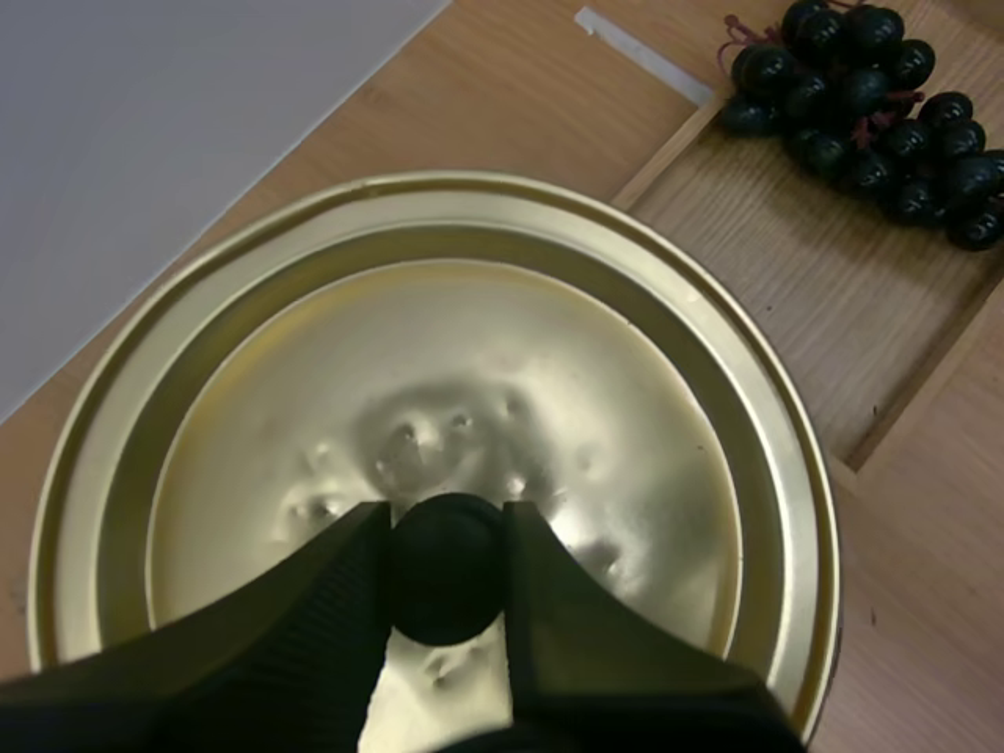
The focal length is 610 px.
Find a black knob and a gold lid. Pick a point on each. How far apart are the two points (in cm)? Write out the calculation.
Black knob: pixel (446, 585), depth ≈ 11.3 cm
Gold lid: pixel (471, 361), depth ≈ 14.3 cm
Offset across the image ≈ 4.2 cm
Depth offset = 14.3 - 11.3 = 3.0 cm
Distance = √(offset across the image² + depth offset²) = √(4.2² + 3.0²) = 5.2 cm
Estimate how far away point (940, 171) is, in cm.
25.4
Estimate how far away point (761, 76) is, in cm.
25.3
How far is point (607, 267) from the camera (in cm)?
14.0
